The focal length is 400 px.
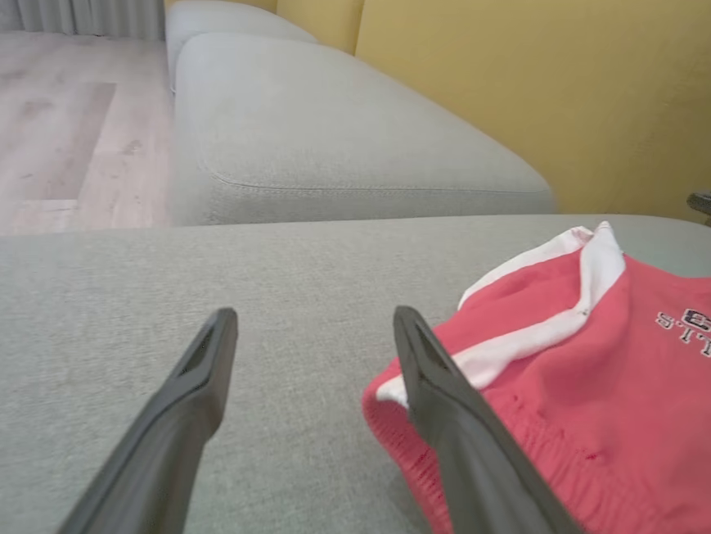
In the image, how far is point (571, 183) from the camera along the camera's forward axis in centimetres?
70.9

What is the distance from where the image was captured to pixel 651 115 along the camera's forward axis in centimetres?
60.9

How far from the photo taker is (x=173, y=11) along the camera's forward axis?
1905 millimetres

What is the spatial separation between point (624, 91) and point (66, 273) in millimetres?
746

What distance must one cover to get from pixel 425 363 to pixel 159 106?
6.327 ft

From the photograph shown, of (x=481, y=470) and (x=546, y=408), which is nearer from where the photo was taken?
(x=481, y=470)

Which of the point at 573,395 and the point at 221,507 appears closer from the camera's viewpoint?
the point at 221,507

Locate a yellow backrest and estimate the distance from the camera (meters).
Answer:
(591, 83), 0.671 meters

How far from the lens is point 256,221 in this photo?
18.13 inches

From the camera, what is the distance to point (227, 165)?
0.478 m

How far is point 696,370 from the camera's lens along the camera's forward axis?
223 mm

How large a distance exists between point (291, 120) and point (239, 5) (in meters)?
1.945

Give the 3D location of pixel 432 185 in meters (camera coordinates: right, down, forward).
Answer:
(0.101, -0.107, 0.549)

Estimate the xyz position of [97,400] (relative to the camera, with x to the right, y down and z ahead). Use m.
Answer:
(-0.106, 0.055, 0.151)

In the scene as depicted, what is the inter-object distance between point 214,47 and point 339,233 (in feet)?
3.006

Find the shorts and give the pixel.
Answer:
(650, 409)

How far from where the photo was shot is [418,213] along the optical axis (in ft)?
1.778

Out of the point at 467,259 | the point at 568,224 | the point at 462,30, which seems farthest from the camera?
the point at 462,30

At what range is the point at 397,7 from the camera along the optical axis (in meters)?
1.204
